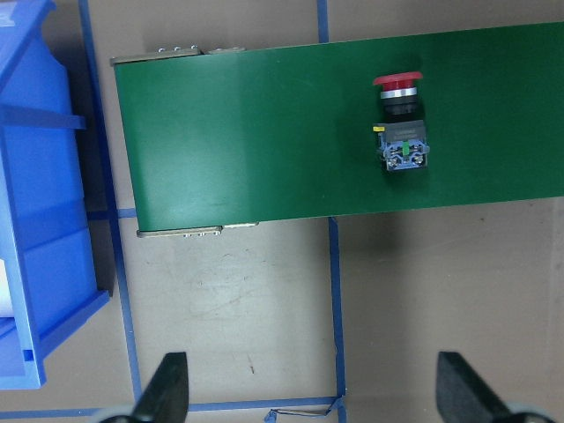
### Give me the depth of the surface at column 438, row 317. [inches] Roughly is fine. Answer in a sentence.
The range from the camera to the surface at column 438, row 317 is 18in.

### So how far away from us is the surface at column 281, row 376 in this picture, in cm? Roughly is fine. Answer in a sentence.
In this image, the depth of the surface at column 281, row 376 is roughly 48cm.

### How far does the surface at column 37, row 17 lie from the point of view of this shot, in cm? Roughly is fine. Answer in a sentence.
The estimated depth of the surface at column 37, row 17 from the camera is 35cm.

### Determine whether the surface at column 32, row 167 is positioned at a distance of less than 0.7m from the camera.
yes

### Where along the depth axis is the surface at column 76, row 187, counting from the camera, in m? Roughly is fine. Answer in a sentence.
From the lens, the surface at column 76, row 187 is about 0.42m away.

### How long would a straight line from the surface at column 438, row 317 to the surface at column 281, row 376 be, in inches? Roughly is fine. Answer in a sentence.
The Euclidean distance from the surface at column 438, row 317 to the surface at column 281, row 376 measures 8in.

